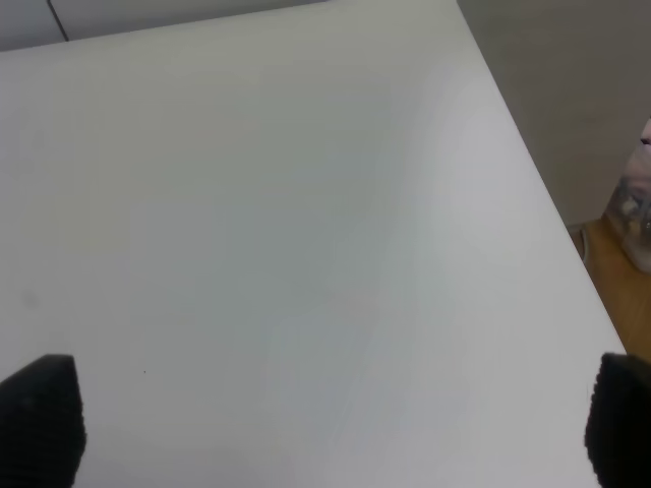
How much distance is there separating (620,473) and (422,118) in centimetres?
44.6

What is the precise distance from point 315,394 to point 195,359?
0.265 feet

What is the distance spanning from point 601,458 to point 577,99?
101.3 cm

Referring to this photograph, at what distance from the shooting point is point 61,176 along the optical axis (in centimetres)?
50.4

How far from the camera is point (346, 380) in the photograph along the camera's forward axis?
381mm

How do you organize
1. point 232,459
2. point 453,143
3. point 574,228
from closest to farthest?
point 232,459 → point 453,143 → point 574,228

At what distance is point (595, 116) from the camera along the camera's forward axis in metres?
1.069

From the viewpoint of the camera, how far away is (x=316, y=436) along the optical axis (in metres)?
0.360

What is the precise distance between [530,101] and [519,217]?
61.3 cm

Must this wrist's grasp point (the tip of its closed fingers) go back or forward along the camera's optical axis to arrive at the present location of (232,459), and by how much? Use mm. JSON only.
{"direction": "forward", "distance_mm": 233}

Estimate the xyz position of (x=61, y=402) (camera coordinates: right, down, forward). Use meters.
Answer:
(-0.046, 0.027, 0.109)

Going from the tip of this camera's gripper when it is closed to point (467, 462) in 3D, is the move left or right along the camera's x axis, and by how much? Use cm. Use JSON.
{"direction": "right", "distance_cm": 7.5}

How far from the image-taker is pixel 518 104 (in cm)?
100.4

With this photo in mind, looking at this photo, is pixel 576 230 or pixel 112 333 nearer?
pixel 112 333

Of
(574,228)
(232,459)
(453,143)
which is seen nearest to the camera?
(232,459)

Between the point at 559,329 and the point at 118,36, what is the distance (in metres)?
0.500

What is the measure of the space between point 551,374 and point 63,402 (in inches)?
12.92

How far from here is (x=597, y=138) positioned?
1.126 metres

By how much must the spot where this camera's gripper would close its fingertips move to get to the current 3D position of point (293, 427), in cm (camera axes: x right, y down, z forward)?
(-2.3, 7.7, 24.3)

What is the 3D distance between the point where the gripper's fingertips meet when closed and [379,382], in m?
0.266

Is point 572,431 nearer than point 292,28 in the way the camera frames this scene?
Yes

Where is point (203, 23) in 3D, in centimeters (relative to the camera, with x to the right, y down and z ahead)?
(-12.6, -22.5, 63.4)

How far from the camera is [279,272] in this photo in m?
0.434

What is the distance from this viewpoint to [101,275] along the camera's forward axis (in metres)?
0.440

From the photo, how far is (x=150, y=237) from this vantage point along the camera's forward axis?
0.460 metres

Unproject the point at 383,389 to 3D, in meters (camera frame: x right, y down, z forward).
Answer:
(0.034, 0.088, 0.376)
